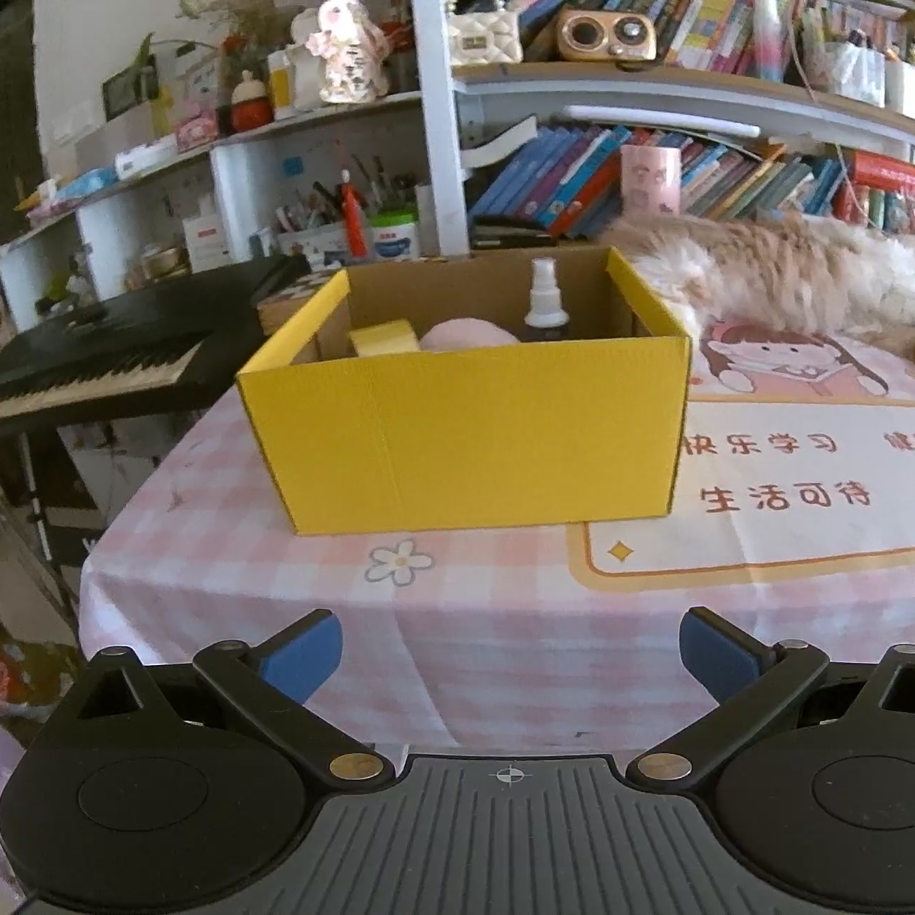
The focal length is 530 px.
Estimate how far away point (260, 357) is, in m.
0.263
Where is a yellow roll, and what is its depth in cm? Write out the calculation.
Pixel: (384, 338)
Edge pixels: (351, 341), (416, 335)
Size in pixels = sqrt((416 - 351)**2 + (341 - 335)**2) = 65 px
True size ~ 4.4 cm
Depth = focal length * true size / size in pixels = 530 * 4.4 / 65 = 35.9 cm
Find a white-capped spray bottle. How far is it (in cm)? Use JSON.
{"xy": [546, 300], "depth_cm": 36.7}
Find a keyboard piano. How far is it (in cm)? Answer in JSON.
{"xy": [89, 352], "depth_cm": 64.2}
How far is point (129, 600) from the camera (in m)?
0.304
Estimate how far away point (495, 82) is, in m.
0.629
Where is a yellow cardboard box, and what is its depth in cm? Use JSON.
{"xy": [465, 433], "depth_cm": 26.8}
